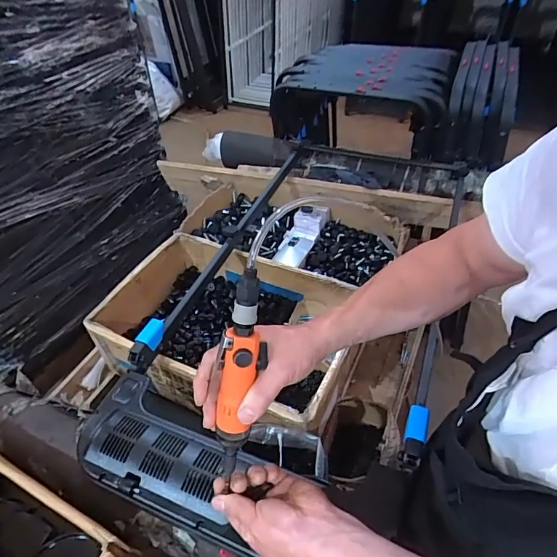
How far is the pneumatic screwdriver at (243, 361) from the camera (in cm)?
43.7
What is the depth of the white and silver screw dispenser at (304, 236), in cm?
116.6
